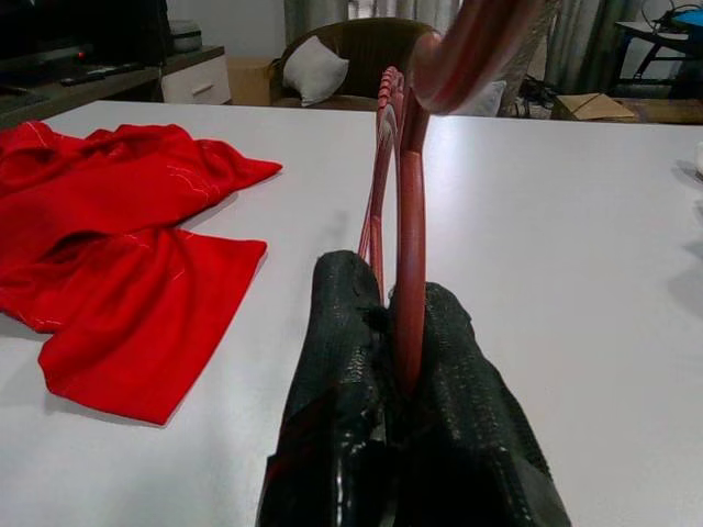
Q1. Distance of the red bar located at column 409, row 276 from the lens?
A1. 6.8 cm.

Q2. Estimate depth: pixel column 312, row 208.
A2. 38.3 cm.

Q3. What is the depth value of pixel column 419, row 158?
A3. 7.5 cm.

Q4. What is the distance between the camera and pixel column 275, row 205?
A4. 38.7 cm.

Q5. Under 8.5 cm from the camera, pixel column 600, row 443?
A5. Nope.

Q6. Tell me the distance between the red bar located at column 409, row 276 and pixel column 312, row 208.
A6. 32.2 cm.

